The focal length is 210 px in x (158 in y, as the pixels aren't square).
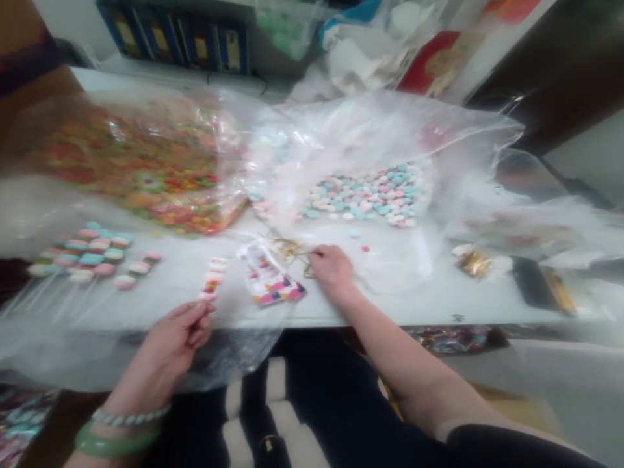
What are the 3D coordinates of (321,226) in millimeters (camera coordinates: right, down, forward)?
(23, -23, 512)

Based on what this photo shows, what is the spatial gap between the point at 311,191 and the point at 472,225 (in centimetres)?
42.2

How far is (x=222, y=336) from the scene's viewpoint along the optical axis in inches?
12.83

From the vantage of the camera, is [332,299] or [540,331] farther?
[540,331]

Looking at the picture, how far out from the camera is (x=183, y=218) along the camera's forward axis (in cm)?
40.9

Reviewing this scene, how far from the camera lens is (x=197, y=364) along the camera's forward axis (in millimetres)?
305

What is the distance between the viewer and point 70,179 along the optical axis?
390 millimetres

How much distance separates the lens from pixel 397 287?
0.455 metres

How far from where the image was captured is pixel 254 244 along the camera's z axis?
435 mm

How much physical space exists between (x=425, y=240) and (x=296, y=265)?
1.167 ft

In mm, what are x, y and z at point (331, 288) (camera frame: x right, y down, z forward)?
(34, 128, 371)

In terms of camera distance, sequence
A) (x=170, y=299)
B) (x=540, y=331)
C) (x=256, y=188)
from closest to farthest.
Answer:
(x=170, y=299), (x=256, y=188), (x=540, y=331)

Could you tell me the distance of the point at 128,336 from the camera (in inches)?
10.41

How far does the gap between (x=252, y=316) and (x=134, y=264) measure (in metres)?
0.248

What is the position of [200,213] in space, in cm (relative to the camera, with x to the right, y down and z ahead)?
(-23.6, -5.7, 42.1)

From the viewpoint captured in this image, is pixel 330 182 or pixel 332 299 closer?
pixel 332 299

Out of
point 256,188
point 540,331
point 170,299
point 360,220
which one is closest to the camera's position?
point 170,299

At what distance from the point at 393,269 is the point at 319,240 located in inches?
7.19

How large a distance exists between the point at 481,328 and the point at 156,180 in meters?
1.145

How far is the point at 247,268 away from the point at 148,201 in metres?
0.302

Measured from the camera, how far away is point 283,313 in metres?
0.367

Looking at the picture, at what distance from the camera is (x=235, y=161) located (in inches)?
19.17
